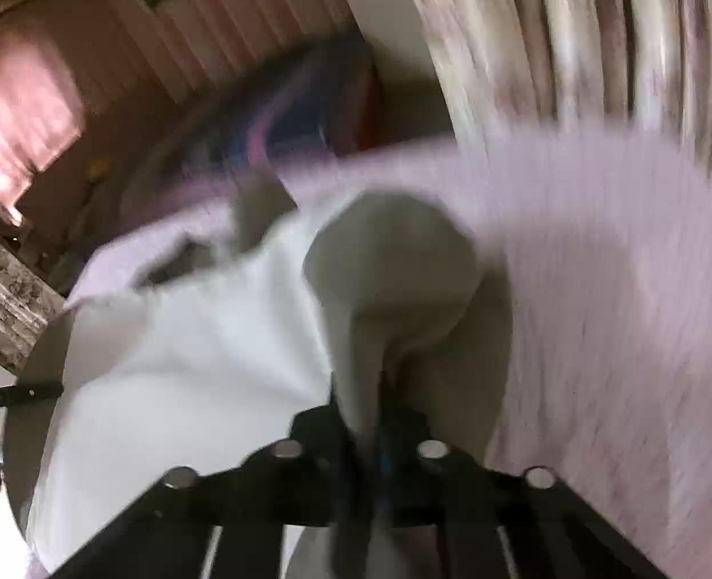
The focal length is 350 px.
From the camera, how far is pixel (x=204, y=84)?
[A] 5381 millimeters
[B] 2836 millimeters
B

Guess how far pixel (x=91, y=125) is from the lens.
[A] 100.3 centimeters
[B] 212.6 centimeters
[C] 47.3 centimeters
B

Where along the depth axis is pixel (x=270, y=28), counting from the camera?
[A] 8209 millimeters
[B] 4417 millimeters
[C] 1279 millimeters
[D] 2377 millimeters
D

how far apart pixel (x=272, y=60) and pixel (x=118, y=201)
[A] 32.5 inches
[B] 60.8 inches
B

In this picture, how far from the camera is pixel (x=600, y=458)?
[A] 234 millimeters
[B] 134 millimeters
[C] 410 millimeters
B

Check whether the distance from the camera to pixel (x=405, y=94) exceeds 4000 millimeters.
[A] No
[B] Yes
A

